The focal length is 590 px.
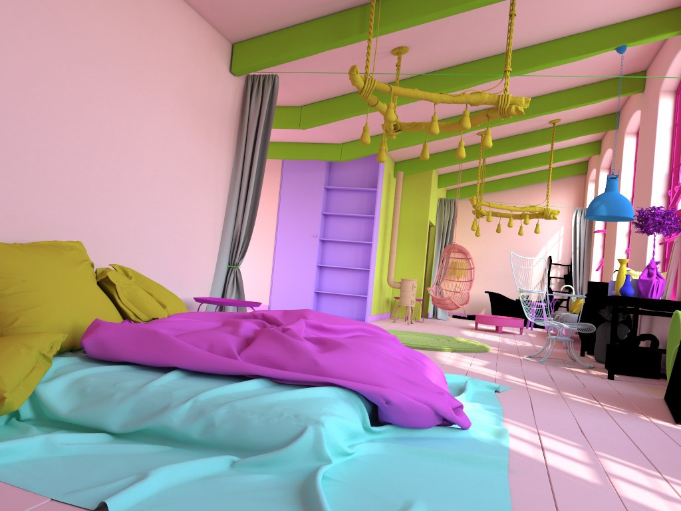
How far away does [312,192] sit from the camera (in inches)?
418

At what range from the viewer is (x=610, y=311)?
7.20 m

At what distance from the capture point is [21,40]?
11.1 feet

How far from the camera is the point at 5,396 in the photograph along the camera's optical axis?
2.18 m

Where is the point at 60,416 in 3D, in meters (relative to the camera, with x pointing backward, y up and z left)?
(-2.44, -0.64, 1.16)

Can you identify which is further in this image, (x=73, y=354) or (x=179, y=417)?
(x=73, y=354)

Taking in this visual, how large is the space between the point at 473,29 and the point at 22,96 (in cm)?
464

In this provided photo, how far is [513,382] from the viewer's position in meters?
4.97

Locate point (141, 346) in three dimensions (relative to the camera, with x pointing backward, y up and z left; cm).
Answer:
(-279, -40, 94)

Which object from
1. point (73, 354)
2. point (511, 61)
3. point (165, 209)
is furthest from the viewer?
point (511, 61)

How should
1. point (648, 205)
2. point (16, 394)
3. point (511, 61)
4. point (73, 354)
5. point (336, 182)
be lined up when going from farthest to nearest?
point (336, 182) > point (648, 205) > point (511, 61) > point (73, 354) > point (16, 394)

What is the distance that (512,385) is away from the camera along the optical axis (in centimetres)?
479

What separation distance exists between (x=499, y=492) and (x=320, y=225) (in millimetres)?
8591

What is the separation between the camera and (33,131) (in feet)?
11.5

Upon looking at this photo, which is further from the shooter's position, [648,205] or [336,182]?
[336,182]

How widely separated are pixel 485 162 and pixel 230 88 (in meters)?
8.13

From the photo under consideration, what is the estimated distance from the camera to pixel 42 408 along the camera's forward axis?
249 centimetres

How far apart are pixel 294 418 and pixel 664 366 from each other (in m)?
5.44

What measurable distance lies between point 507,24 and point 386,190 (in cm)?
484

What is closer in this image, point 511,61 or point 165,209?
point 165,209

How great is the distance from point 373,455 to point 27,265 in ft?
6.44

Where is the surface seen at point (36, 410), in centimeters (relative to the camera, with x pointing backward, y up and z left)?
(-251, -63, 129)

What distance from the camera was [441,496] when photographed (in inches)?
83.0
